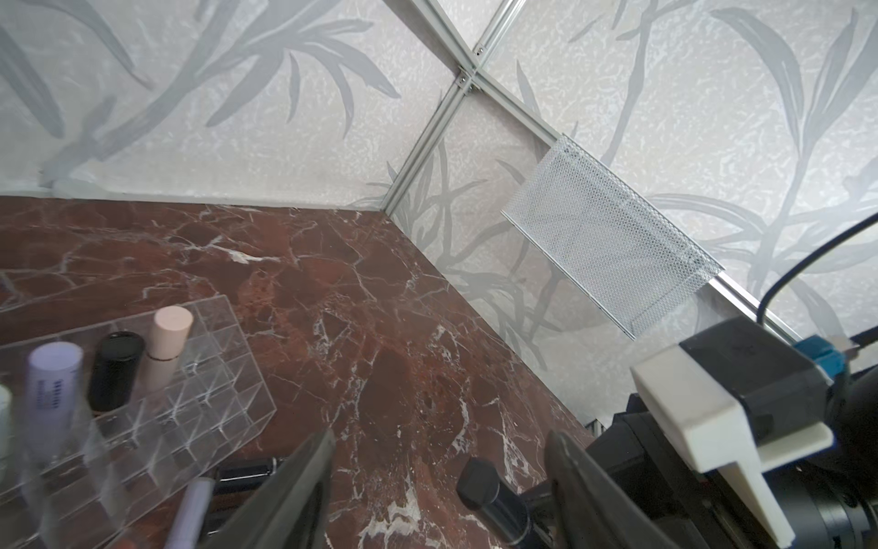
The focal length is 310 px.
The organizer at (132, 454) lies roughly 24.7 centimeters from the fingertips.
